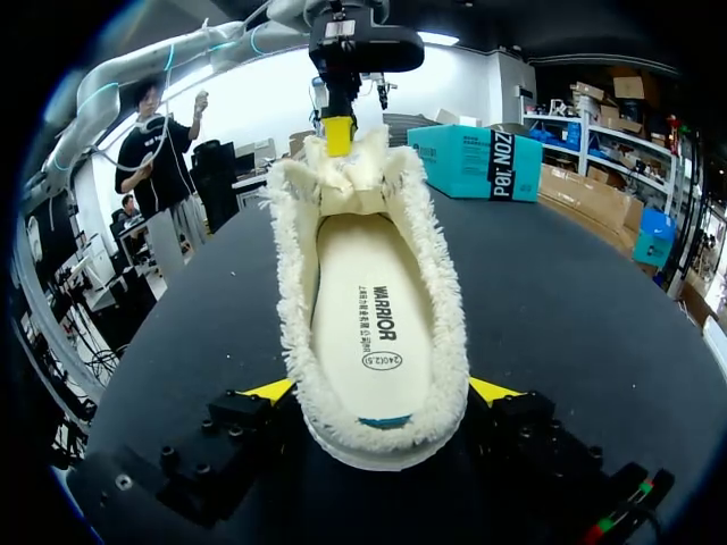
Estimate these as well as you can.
(1) Of the two, pixel (354, 342) and pixel (576, 274), which one is farther back? Tell me briefly.
Solution: pixel (576, 274)
(2) how far away is the insole at (369, 319) from pixel (540, 332)
Tell me briefly.
Solution: 4.8 in or so.
(3) What's the camera depth reading for pixel (210, 309)? Answer in a sentence.
Solution: It's 6.9 in away.
(4) How far is pixel (576, 274) to pixel (210, 309)? Tell me briefly.
Solution: About 14.6 in apart.
(5) Let me know the depth of the insole at (369, 319). Answer in a sentence.
Solution: It's 4.1 in away.
(6) Is it pixel (180, 336) or pixel (515, 388) that's farther from the camera? Tell me briefly.
Solution: Pixel (180, 336).
